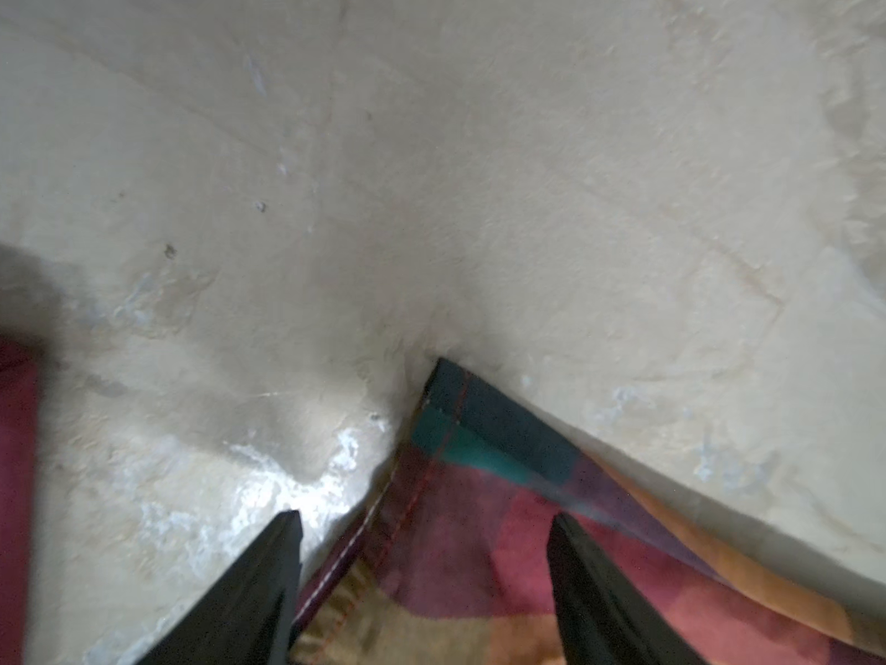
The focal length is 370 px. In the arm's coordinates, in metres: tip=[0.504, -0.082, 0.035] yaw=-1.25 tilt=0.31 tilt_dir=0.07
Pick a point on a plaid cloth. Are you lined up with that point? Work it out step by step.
Plaid cloth: at (457, 613)
Where the gripper would land: (416, 497)
Error right in the image: about 0.014 m
Error up in the image: about -0.038 m
Image right, in the arm's axes = (cos(yaw), sin(yaw)) = (cos(-1.25), sin(-1.25)) = (0.315, -0.949)
Image up, in the arm's axes = (-sin(yaw), cos(yaw)) = (0.949, 0.315)
Move = error right * image right + error up * image up = 0.014 * (0.315, -0.949) + (-0.038) * (0.949, 0.315) = (-0.032, -0.025) m
Target = tip + move = (0.504, -0.082) + (-0.032, -0.025) = (0.472, -0.107) m
Length of the move = sqrt((-0.032)^2 + (-0.025)^2) = 0.041 m
Lined up (within 0.02 m)? 0.041 >= 0.02, so no
